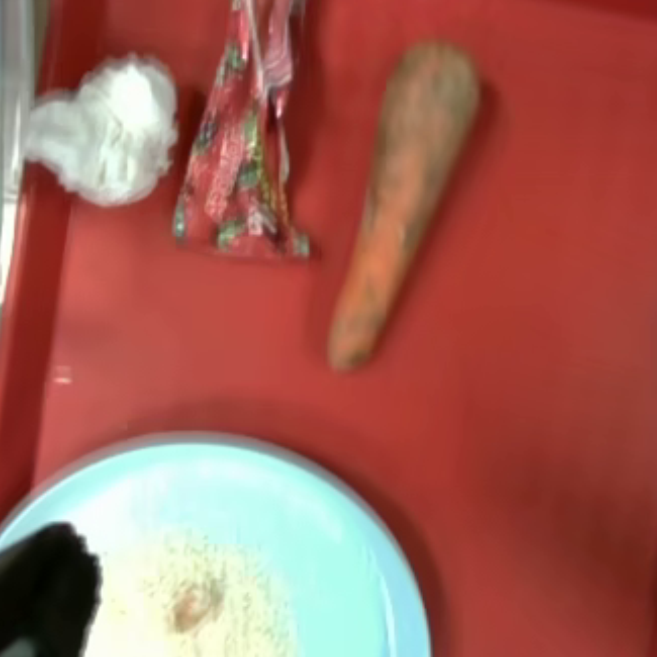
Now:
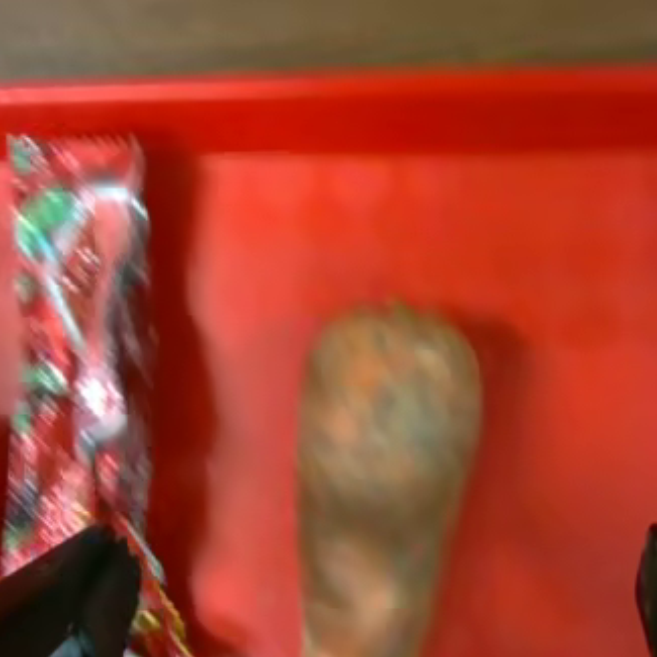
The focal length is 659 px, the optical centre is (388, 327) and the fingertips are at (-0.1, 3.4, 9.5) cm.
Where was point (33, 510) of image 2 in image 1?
[215, 132]
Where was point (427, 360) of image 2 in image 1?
[461, 66]
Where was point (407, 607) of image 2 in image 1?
[425, 198]
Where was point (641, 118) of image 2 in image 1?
out of view
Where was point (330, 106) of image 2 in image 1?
out of view
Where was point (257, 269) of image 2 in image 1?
[359, 29]
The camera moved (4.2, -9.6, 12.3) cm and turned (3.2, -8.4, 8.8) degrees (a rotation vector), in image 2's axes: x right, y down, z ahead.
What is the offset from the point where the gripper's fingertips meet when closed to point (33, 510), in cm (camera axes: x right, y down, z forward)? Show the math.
Match in image 1: (215, 132)
Lens distortion: small
Corrected for the turn = (215, 132) rotated by (-3.2, 8.4, -8.8) degrees = (293, 197)
Shift in y = 197 - 510 = -313 px
Pixels from centre = 197 - 327 = -130 px
Depth = (focal length · move down - pixels from centre · move ahead) / shift = (659 · (-9.6) - (-130) · 12.3) / (-313) = (-6326.4 - (-1599)) / (-313) = -4727.4 / (-313) = 15.1 cm
Right of the camera = (x - centre x) · depth / focal length = (33 - 388) · 15.1 / 659 = -8.1 cm
Down from the camera = (y - centre y) · depth / focal length = (510 - 327) · 15.1 / 659 = 4.2 cm
Offset = (right, down, depth) - fingertips = (-8.1, 4.2, 15.1) - (-0.1, 3.4, 9.5) = (-8.0, 0.8, 5.6) cm
Between the fingers? no
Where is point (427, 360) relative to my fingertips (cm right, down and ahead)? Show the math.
Match in image 1: (461, 66)
Lens distortion: small
Corrected for the turn = (461, 66) rotated by (-3.2, 8.4, -8.8) degrees = (520, 87)
Shift in y = 87 - 360 = -273 px
Pixels from centre = 87 - 327 = -240 px
Depth = (focal length · move down - pixels from centre · move ahead) / shift = (659 · (-9.6) - (-240) · 12.3) / (-273) = (-6326.4 - (-2952)) / (-273) = -3374.4 / (-273) = 12.4 cm
Right of the camera = (x - centre x) · depth / focal length = (427 - 388) · 12.4 / 659 = 0.7 cm
Down from the camera = (y - centre y) · depth / focal length = (360 - 327) · 12.4 / 659 = 0.6 cm
Offset = (right, down, depth) - fingertips = (0.7, 0.6, 12.4) - (-0.1, 3.4, 9.5) = (0.8, -2.8, 2.9) cm
Between the fingers? no
